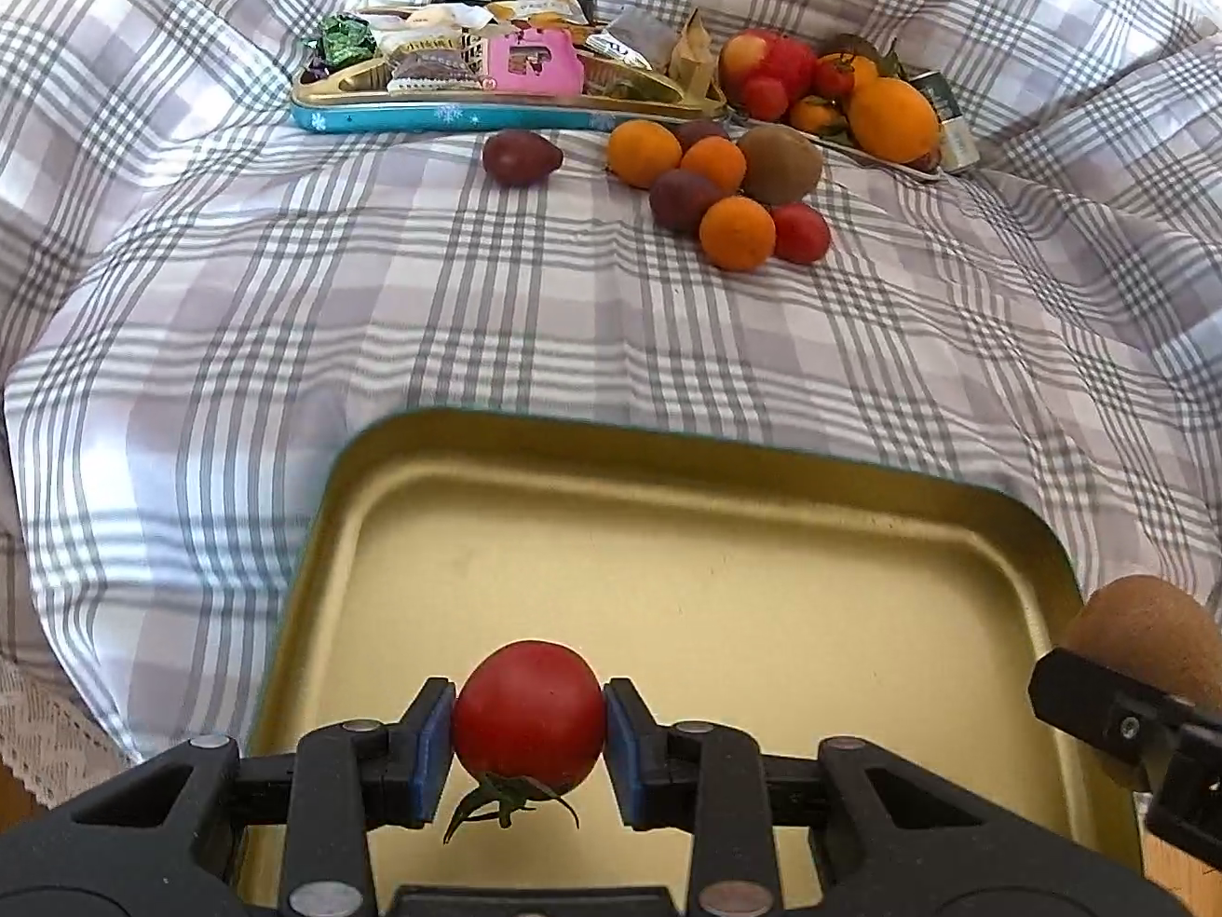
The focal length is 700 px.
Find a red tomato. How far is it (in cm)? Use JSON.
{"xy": [528, 714], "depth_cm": 13.2}
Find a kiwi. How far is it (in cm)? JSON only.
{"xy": [781, 164], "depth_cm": 34.6}
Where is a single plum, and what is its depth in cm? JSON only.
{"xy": [521, 157], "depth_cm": 34.4}
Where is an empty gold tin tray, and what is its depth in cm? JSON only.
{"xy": [714, 523], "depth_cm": 26.6}
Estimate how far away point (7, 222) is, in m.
0.27
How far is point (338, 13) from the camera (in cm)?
45.1
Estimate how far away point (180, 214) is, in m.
0.33
